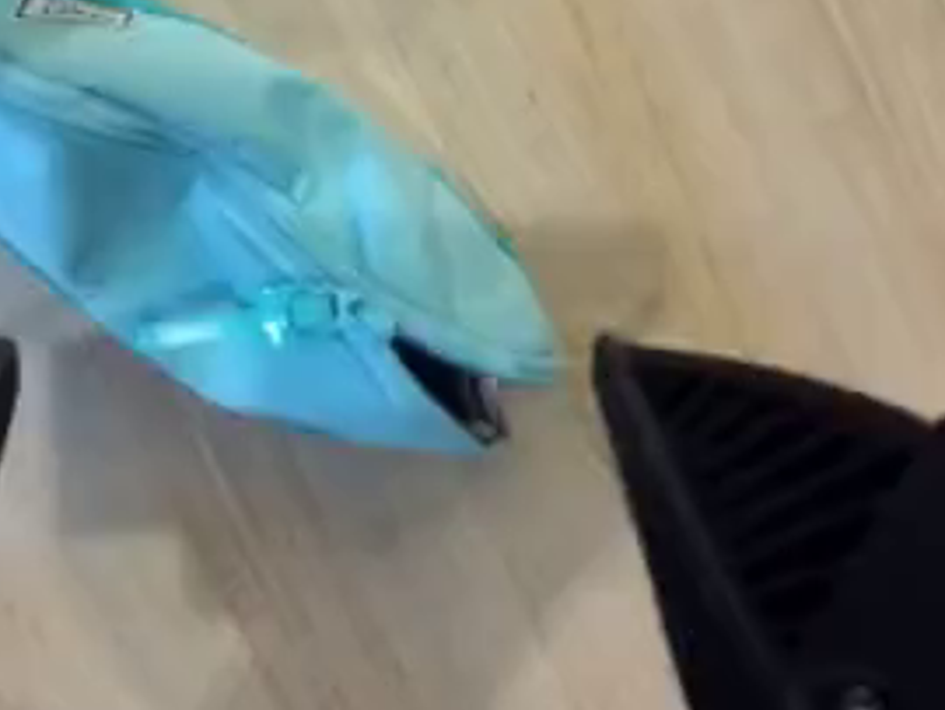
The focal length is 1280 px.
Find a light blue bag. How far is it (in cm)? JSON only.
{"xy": [253, 239], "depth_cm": 35.5}
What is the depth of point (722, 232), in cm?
43.5
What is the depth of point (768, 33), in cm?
43.3
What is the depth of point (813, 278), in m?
0.438
